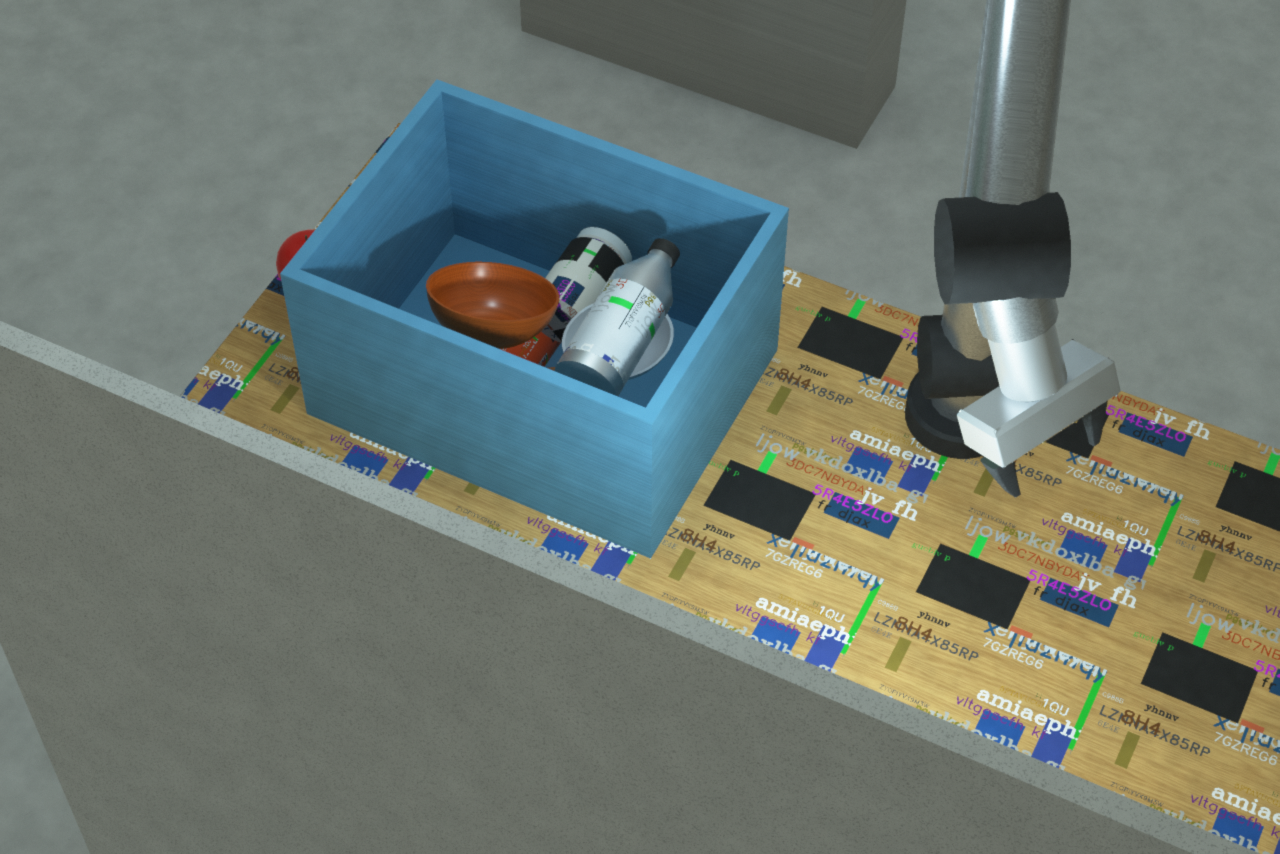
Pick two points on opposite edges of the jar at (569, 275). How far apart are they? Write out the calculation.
Physical span ≈ 5.7 cm
Endpoints: (555, 263), (596, 298)
Apparent span = sqrt((596 - 555)^2 + (298 - 263)^2) = 54 px
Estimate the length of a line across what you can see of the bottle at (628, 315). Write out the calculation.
Physical span ≈ 6.5 cm
Endpoints: (598, 297), (655, 332)
Apparent span = sqrt((655 - 598)^2 + (332 - 297)^2) = 67 px
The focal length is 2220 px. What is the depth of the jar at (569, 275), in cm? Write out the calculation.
Depth = focal length * physical span / apparent span = 2220 * 5.7 / 54 = 234.3 cm
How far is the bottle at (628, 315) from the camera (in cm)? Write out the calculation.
Depth = focal length * physical span / apparent span = 2220 * 6.5 / 67 = 215.4 cm
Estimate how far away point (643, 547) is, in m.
2.191
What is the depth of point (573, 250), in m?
2.281
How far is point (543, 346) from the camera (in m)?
2.294
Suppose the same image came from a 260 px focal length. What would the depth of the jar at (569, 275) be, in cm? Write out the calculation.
Depth = focal length * physical span / apparent span = 260 * 5.7 / 54 = 27.4 cm
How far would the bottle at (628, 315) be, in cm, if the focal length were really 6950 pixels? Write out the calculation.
Depth = focal length * physical span / apparent span = 6950 * 6.5 / 67 = 674.3 cm
